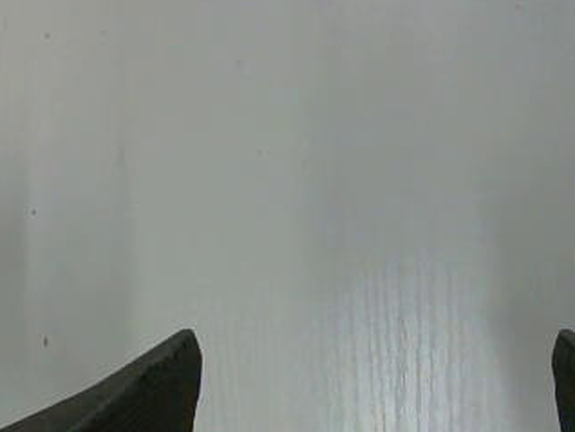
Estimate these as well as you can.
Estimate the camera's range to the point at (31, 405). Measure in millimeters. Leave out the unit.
317
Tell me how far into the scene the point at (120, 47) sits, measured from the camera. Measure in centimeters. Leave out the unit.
31.5
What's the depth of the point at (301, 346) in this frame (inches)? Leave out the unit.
10.1
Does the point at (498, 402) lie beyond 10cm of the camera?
yes
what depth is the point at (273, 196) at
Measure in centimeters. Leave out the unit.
27.0
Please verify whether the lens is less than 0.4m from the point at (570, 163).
yes
